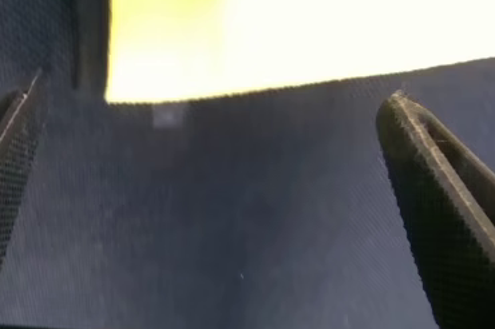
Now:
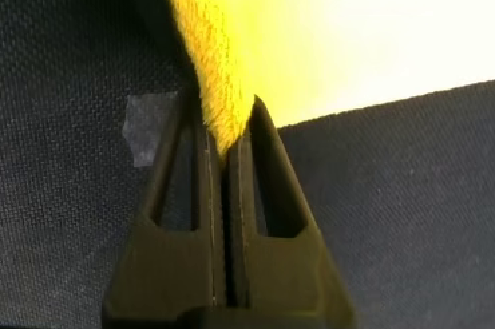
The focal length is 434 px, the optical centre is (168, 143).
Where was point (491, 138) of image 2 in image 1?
[488, 116]
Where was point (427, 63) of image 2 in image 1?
[432, 37]
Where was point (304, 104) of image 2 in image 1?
[315, 71]
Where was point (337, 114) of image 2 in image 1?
[346, 83]
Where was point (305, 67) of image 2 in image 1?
[318, 34]
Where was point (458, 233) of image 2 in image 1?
hidden
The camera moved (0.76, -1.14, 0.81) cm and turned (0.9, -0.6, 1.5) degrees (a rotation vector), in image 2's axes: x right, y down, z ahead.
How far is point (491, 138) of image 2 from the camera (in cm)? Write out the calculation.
Match in image 1: (488, 116)
Lens distortion: small
With the camera's turn undone = (488, 116) rotated by (-0.9, 0.6, -1.5) degrees = (494, 114)
Parallax in y = 114 - 138 = -24 px
Pixels from centre = 114 - 143 = -29 px
Depth = (focal length · move down - pixels from centre · move ahead) / parallax = (434 · (-1.14) - (-29) · 0.81) / (-24) = (-494.76 - (-23.49)) / (-24) = -471.27 / (-24) = 19.6 cm
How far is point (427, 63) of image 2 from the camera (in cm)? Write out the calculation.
Match in image 1: (432, 37)
Lens distortion: small
With the camera's turn undone = (432, 37) rotated by (-0.9, 0.6, -1.5) degrees = (434, 37)
Parallax in y = 37 - 63 = -26 px
Pixels from centre = 37 - 143 = -106 px
Depth = (focal length · move down - pixels from centre · move ahead) / parallax = (434 · (-1.14) - (-106) · 0.81) / (-26) = (-494.76 - (-85.86)) / (-26) = -408.9 / (-26) = 15.7 cm
